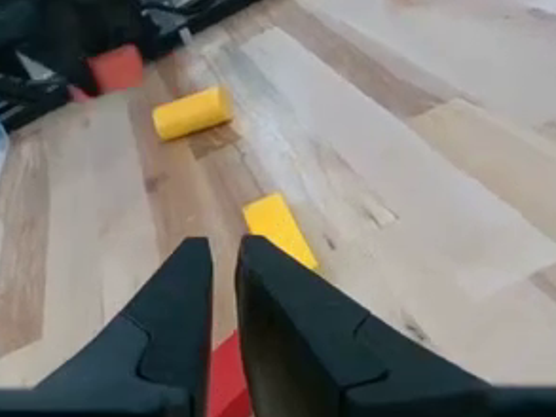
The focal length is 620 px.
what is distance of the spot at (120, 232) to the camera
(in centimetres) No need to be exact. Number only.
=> 44
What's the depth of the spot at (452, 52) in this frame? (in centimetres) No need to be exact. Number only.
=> 46
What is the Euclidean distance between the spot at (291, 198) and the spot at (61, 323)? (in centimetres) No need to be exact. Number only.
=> 17
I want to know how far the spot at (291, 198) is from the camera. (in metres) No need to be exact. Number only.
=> 0.39
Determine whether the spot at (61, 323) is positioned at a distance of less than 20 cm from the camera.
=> no
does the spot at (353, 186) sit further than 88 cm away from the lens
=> no
